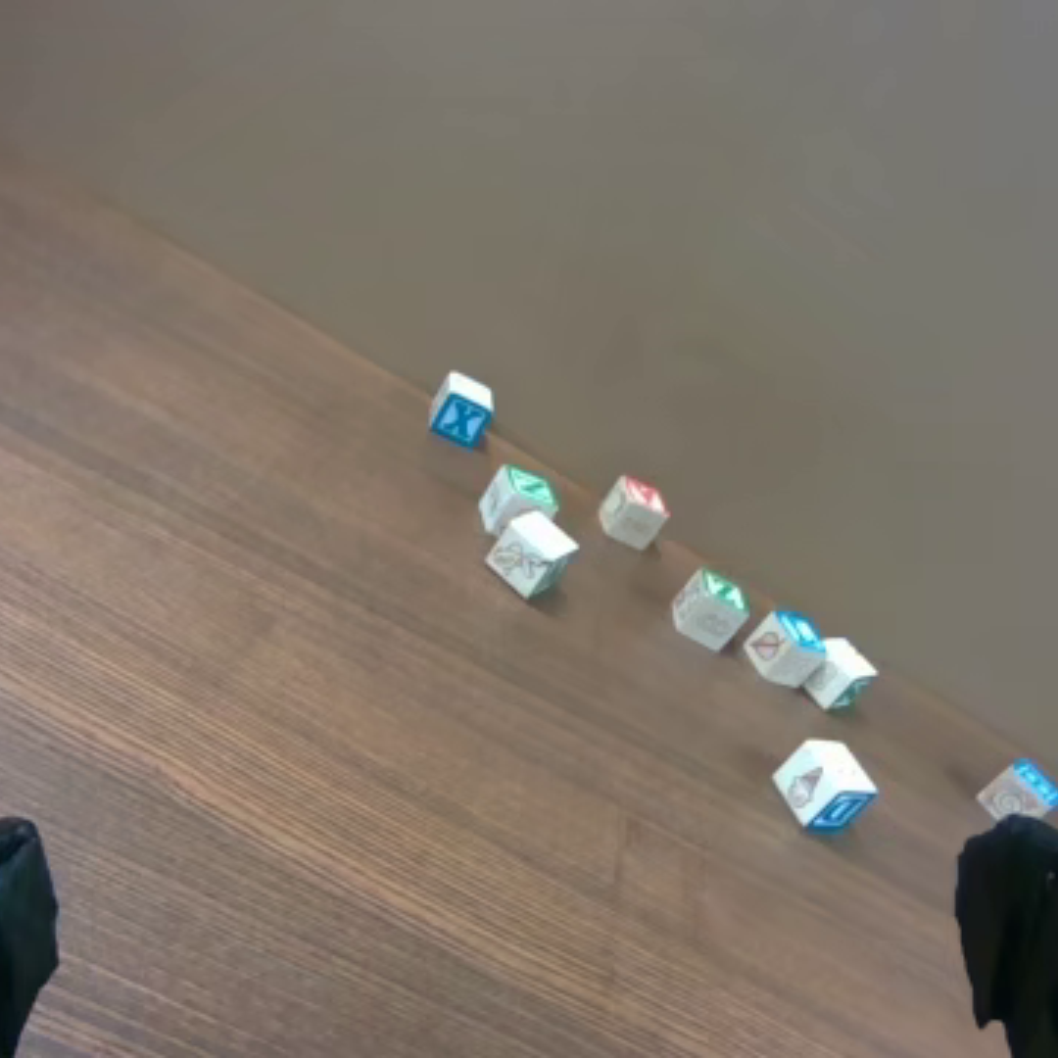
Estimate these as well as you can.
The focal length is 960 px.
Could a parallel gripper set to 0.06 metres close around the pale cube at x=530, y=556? Yes
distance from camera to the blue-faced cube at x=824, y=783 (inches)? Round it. 18
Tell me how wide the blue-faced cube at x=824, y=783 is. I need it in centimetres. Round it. 4
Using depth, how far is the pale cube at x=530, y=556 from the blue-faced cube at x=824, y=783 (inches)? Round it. 7
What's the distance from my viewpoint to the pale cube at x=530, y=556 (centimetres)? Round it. 48
